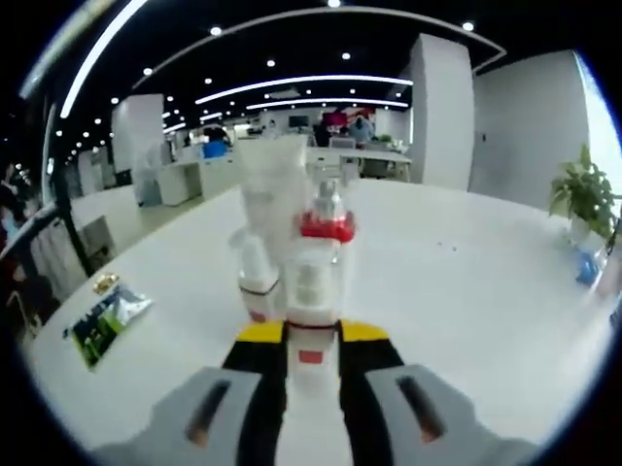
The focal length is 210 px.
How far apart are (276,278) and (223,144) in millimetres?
3146

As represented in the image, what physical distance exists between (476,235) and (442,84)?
2.36 metres

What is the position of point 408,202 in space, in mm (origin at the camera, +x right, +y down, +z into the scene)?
(309, -90, 597)

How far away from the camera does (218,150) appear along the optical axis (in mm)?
2593

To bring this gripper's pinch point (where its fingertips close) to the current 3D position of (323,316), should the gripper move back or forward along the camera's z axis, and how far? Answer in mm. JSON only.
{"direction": "back", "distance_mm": 29}

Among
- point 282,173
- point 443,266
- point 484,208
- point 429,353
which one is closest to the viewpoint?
point 282,173

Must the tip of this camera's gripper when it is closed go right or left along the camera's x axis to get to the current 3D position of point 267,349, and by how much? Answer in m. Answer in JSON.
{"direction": "left", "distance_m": 0.032}

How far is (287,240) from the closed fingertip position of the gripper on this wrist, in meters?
0.06

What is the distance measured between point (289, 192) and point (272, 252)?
1.87 inches

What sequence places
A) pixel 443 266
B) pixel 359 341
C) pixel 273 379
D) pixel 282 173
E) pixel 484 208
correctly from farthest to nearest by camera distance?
pixel 484 208, pixel 443 266, pixel 282 173, pixel 359 341, pixel 273 379

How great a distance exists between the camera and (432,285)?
255 mm

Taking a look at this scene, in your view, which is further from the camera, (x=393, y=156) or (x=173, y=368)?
(x=393, y=156)

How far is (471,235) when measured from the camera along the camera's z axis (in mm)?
388

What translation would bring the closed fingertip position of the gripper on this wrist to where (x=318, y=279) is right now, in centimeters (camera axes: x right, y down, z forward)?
(-0.8, -3.2, -3.0)

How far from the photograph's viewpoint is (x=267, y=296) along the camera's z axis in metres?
0.15

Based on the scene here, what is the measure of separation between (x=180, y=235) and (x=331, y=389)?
45.2 centimetres

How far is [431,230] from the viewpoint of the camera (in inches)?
16.31

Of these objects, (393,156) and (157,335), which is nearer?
(157,335)

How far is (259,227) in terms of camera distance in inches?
5.93

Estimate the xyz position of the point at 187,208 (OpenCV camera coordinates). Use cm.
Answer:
(-203.4, -36.3, 284.4)

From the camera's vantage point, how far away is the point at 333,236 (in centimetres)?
11.9

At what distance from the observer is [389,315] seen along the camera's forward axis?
0.22m

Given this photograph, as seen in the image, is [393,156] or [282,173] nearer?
[282,173]

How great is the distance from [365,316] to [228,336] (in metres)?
0.16

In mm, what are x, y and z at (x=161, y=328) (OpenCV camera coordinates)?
(-190, 124, 182)

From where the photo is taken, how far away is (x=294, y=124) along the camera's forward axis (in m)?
5.10

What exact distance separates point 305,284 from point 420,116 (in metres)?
2.80
